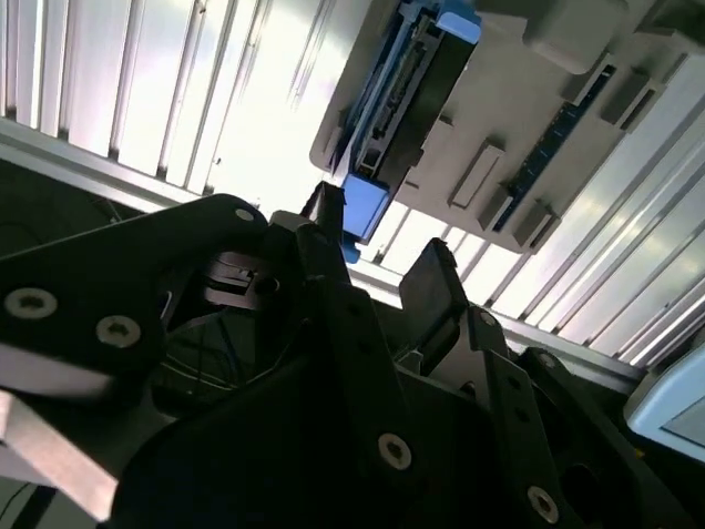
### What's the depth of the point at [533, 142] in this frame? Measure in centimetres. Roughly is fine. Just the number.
33

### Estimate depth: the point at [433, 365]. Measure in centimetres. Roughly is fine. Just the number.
12

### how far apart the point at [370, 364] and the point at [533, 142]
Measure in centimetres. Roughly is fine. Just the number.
31

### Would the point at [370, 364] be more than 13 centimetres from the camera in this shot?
No.

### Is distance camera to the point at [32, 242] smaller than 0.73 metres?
No.

